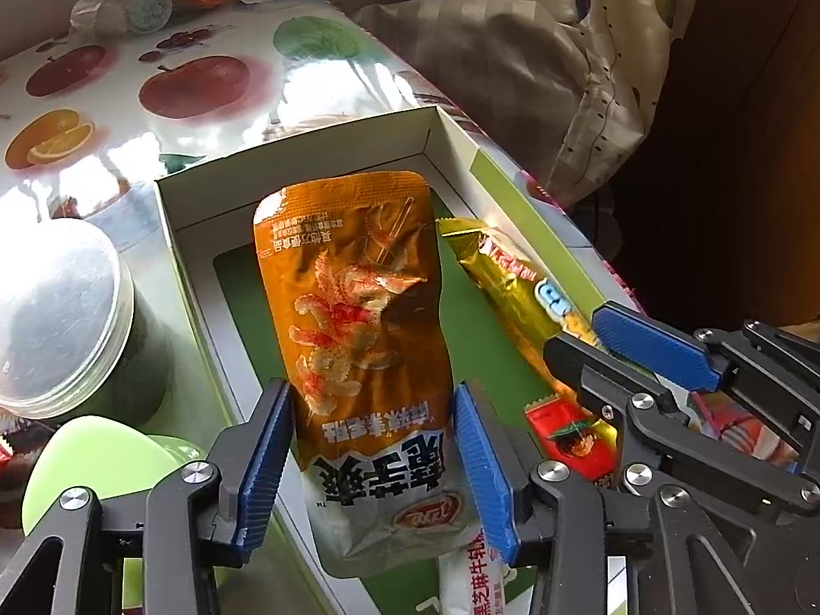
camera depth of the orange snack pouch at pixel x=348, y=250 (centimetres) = 10.8
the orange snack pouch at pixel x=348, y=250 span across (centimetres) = 4.1
